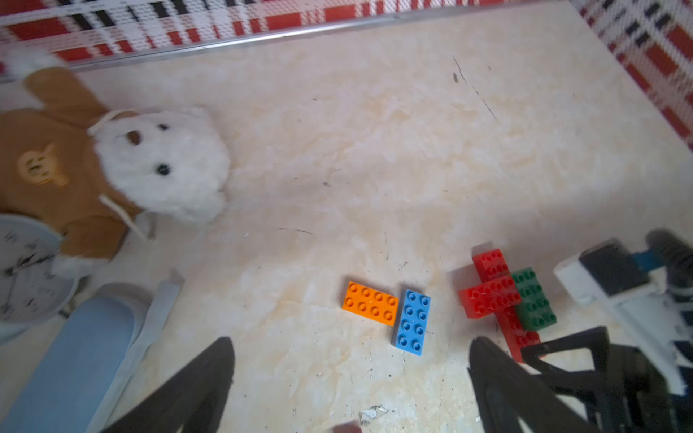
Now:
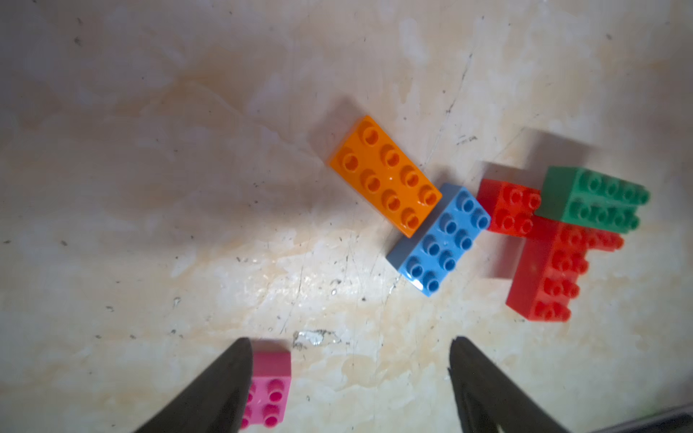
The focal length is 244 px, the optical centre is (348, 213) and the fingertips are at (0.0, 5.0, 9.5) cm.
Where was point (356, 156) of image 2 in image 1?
[352, 299]
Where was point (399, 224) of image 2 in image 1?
[384, 321]
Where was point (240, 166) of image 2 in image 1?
[306, 326]
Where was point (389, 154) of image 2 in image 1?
[365, 291]
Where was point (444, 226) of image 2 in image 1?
[406, 312]
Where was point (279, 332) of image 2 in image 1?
[350, 415]
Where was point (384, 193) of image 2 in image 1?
[371, 309]
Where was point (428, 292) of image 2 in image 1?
[417, 352]
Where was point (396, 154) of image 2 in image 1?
[368, 290]
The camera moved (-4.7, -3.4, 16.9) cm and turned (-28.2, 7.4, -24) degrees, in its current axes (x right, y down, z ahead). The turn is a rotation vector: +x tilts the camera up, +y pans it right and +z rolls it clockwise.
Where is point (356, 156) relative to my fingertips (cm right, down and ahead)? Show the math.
Same point in image 1: (352, 299)
Lens distortion: small, but non-square pixels can throw off triangulation
Depth ≈ 12.4 cm
Right of the camera = (x - centre x) * depth / focal length = (356 - 348) * 12.4 / 244 = 0.4 cm
Down from the camera = (y - centre y) * depth / focal length = (156 - 213) * 12.4 / 244 = -2.9 cm
From the fingertips = (right, down, depth) - fingertips = (0.4, -2.9, 12.4) - (0.0, 5.0, 9.5) = (0.4, -7.9, 2.9) cm
If I closed now, would that point be between the fingertips? no
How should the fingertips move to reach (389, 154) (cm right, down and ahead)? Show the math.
Same point in image 1: (365, 291)
Lens distortion: small
Corrected for the turn = (365, 291) rotated by (28.2, -7.4, 24) degrees = (326, 165)
Shift in x = 326 - 389 = -63 px
Pixels from centre = 326 - 348 = -22 px
Depth = (focal length * move right - pixels from centre * move ahead) / shift = (244 * (-4.7) - (-22) * 16.9) / (-63) = (-1146.8 - (-371.8)) / (-63) = -775 / (-63) = 12.3 cm
Right of the camera ≈ 2.0 cm
Down from the camera ≈ -2.8 cm
From the fingertips = (right, down, depth) - fingertips = (2.0, -2.8, 12.3) - (0.0, 5.0, 9.5) = (2.0, -7.8, 2.8) cm
If I closed now, would that point be between the fingertips? no
